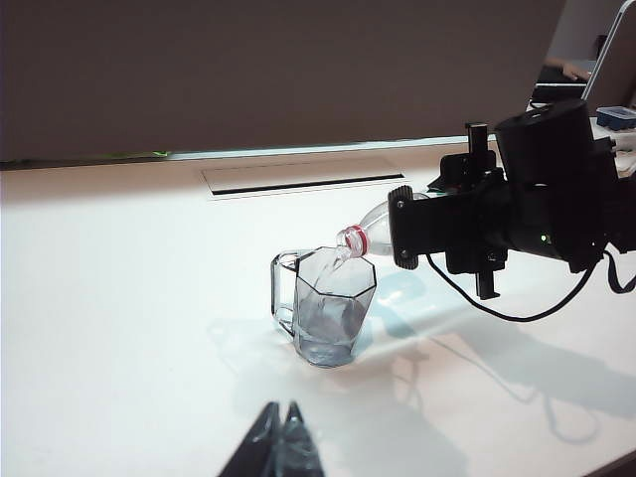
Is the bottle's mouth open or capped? The bottle's mouth is open.
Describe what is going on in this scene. A black robot arm is tipping a clear bottle over a glass mug on a white table. The tip of another gripper shows at the bottom edge, and a dark panel stands behind the table.
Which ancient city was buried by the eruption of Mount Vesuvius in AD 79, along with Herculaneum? Pompeii
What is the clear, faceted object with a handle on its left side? It is a glass mug.
How far am I from the mug at column 333, row 309, measured at the fingertips? Reply in plain English. Roughly 325 millimeters.
